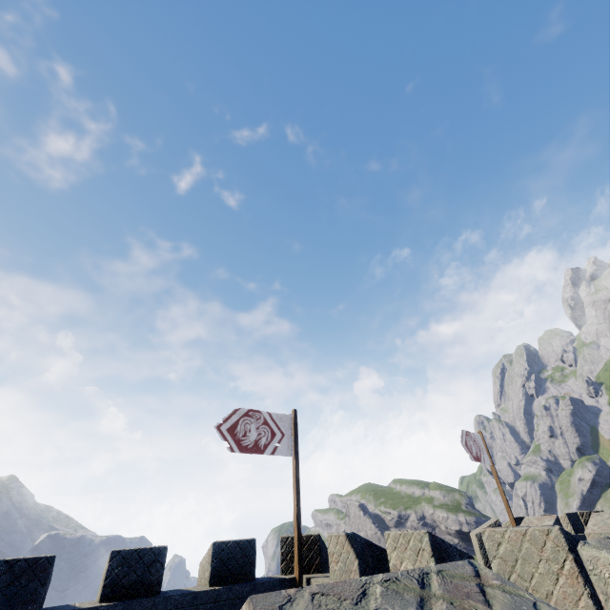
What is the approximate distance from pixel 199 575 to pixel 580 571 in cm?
947

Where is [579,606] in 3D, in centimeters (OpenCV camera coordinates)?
(370, 407, 412)

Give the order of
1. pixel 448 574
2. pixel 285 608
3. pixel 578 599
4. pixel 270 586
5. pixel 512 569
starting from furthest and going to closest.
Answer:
pixel 270 586 → pixel 512 569 → pixel 578 599 → pixel 448 574 → pixel 285 608

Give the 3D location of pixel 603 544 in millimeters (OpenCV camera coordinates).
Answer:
(2143, 1719, 2188)

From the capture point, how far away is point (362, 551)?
7.84 metres

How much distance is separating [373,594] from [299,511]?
993cm

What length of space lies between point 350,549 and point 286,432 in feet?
12.8

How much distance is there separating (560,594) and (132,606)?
873 centimetres

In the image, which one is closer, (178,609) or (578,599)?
(578,599)

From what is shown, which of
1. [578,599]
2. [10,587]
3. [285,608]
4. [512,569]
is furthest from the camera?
[10,587]

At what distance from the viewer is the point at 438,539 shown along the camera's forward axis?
6.27 m

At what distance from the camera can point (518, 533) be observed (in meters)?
4.89

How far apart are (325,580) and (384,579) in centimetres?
907

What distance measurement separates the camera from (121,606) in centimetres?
709

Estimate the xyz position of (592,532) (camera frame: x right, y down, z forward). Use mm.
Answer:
(9981, 7896, 10594)

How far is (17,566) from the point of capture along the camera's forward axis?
6.84 m

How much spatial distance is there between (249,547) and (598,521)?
486 inches

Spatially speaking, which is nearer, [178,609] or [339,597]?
[339,597]

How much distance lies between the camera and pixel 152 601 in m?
7.37

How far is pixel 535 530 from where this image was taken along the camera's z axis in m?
4.73

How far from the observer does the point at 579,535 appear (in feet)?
53.7

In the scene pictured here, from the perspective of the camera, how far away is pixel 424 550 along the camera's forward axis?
6.20m

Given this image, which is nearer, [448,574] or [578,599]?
[448,574]
